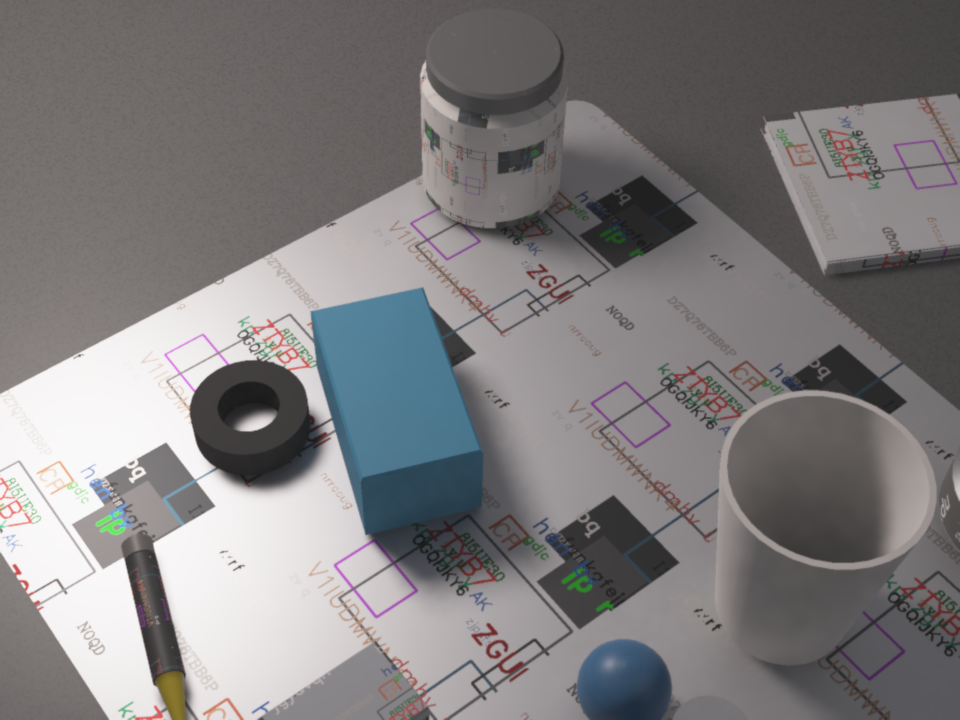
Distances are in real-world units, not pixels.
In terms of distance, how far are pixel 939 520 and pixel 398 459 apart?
27.7 centimetres

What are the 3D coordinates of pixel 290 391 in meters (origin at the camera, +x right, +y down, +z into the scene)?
(-0.099, 0.016, 0.759)

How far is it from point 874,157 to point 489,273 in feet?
0.823

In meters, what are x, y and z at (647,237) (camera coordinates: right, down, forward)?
(0.099, -0.072, 0.858)

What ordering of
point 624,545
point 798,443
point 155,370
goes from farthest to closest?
point 155,370 > point 624,545 > point 798,443

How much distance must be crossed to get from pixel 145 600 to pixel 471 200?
0.296m

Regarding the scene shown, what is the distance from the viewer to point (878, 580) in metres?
0.613

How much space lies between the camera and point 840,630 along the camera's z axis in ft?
2.164

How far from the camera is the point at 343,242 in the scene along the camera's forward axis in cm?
85.2

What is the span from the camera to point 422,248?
850mm

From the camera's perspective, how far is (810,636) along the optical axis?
2.149ft

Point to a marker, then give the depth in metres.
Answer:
(155, 622), 0.679 metres

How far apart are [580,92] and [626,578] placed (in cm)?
35.6

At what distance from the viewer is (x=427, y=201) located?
0.873m

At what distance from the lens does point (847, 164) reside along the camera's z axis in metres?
0.883

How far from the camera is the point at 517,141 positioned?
80.1 centimetres

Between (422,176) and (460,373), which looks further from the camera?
(422,176)

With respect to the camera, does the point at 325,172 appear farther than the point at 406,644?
Yes

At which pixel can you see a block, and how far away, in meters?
(397, 410), 0.714 meters
